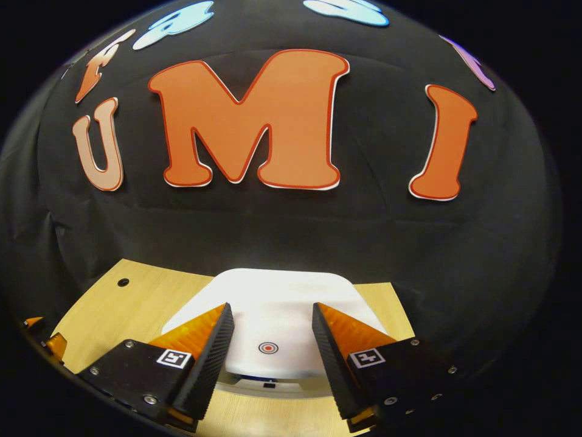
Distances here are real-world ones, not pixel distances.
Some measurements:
[request] Give me the direct distance from the spot at (169, 174) to the spot at (276, 187).
[reply] around 0.213 m
[request] The spot at (169, 174) or the spot at (368, 94): which one is farther away from the camera?
[reply] the spot at (169, 174)
[request] Not the pixel distance, the real one: how far is the spot at (112, 224) from the spot at (258, 116)?
[reply] around 0.592 m
